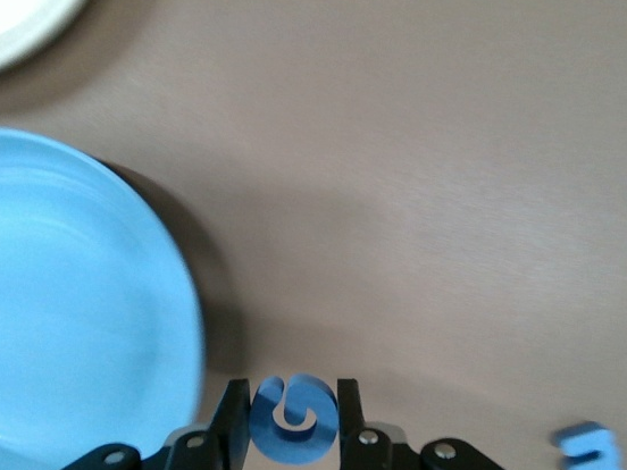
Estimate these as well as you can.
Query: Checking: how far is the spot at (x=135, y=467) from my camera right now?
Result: 4.2 in
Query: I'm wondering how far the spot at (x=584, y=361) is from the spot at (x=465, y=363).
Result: 2.3 in
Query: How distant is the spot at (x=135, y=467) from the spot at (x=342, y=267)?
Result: 5.1 in
